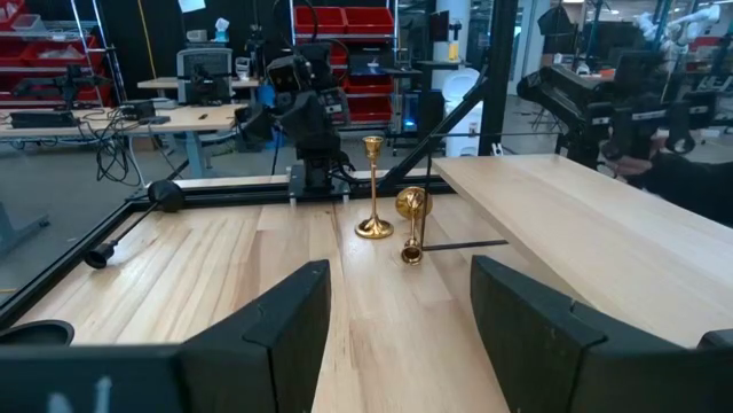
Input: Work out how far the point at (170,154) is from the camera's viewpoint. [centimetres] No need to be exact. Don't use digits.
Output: three hundred forty-four centimetres
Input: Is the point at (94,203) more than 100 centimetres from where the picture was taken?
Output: yep
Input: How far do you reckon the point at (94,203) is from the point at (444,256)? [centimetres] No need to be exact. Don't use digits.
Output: three hundred thirty-five centimetres
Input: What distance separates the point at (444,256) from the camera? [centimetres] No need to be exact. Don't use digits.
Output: fifty-seven centimetres
